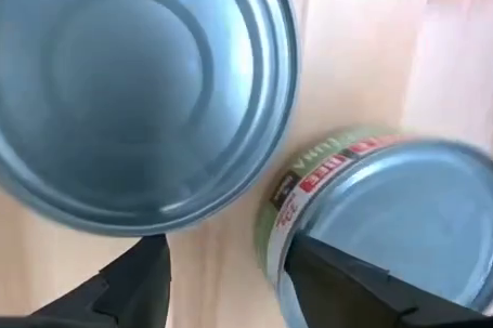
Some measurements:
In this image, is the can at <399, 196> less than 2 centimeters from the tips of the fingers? no
